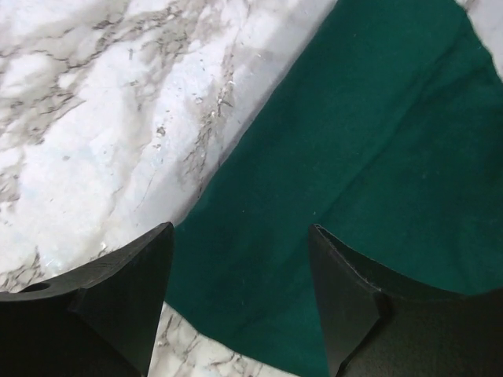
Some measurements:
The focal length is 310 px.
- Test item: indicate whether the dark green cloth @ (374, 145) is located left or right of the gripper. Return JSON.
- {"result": "right"}
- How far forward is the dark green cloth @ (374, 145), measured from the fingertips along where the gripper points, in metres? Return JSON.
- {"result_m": 0.082}
